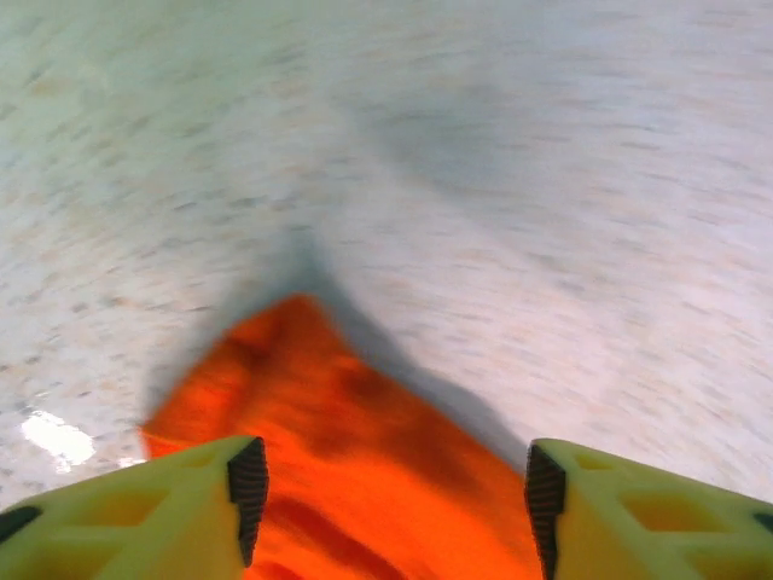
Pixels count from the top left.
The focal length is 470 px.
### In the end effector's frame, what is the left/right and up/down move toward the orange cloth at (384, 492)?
0.002 m left / 0.047 m down.

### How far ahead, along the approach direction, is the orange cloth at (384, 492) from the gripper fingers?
0.032 m forward.

